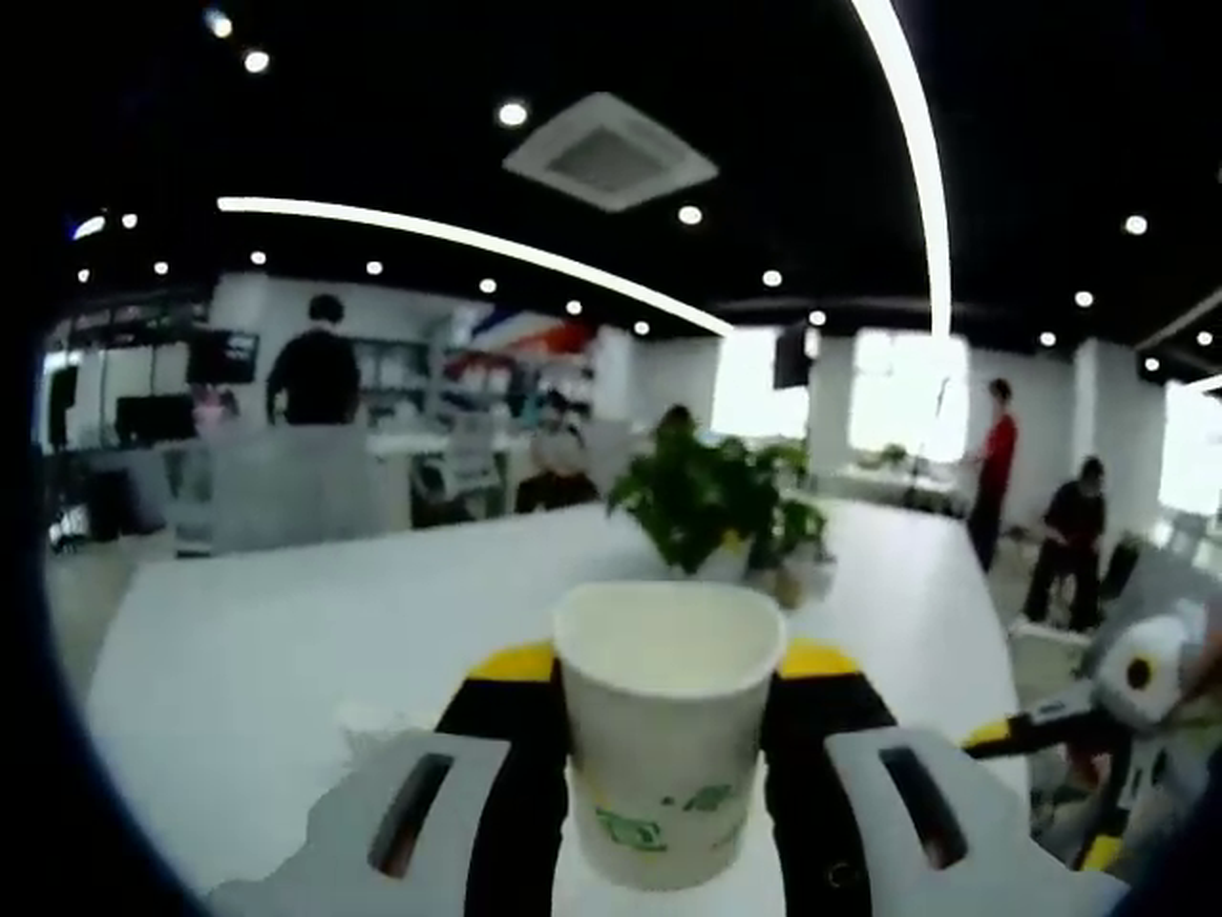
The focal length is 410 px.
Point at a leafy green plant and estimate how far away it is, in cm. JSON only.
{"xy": [697, 497], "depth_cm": 60.7}
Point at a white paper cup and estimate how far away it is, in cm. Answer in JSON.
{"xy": [638, 810], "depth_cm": 7.5}
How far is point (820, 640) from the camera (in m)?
0.56
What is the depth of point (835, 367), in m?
5.18
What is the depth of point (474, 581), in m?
0.67
